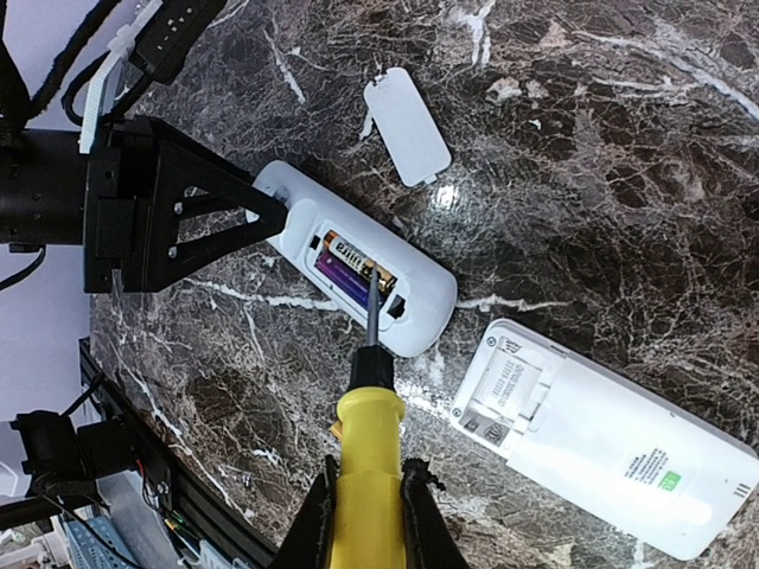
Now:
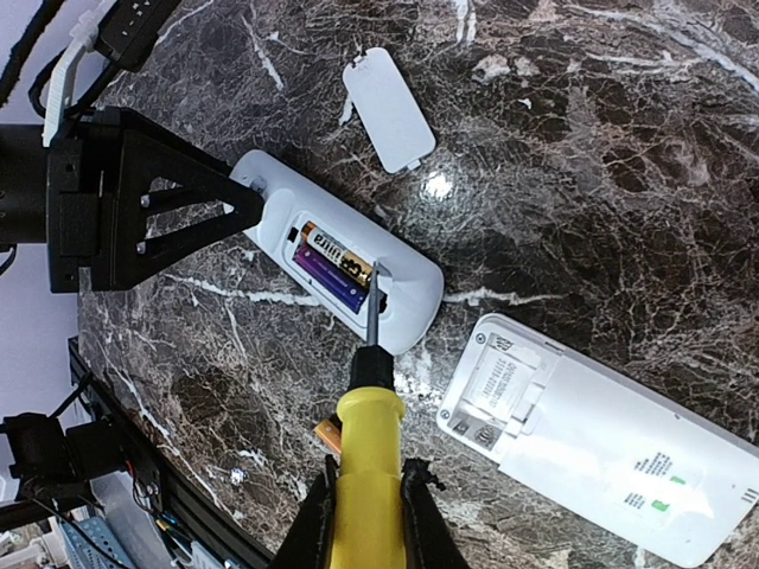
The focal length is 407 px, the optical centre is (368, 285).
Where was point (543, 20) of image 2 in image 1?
[553, 45]
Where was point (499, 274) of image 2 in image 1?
[509, 282]
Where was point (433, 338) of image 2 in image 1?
[446, 341]
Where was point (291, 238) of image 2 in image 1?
[313, 246]
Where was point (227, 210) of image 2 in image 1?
[250, 218]
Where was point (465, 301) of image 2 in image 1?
[477, 307]
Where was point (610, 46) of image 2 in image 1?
[614, 71]
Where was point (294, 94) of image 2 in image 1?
[316, 108]
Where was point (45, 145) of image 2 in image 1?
[82, 151]
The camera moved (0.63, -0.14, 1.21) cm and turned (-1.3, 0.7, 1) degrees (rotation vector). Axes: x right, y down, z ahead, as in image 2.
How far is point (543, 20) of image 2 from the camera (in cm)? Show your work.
Match in image 1: (553, 45)
Lens distortion: too large to triangulate
Estimated depth ≈ 13.4 cm
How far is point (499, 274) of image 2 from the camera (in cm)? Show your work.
Match in image 1: (509, 282)
Lens distortion: small
Without the rotation = (509, 282) rotated by (1.3, -0.7, -1) degrees = (503, 270)
Parallax in x = 503 - 499 = 4 px, too small to triangulate
Estimated depth ≈ 15.7 cm
